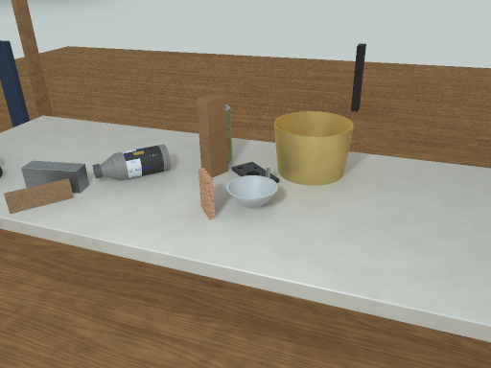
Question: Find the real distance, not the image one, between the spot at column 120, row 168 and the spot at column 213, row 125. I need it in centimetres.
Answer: 21.7

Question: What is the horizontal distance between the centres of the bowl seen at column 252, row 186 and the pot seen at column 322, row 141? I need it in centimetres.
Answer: 19.9

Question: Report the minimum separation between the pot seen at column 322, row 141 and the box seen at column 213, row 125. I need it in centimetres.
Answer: 10.3

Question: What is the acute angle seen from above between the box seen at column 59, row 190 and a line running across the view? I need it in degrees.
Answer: 31

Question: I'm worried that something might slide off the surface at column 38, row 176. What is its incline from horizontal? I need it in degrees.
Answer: 90

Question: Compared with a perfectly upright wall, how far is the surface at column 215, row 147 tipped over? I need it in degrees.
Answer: 0

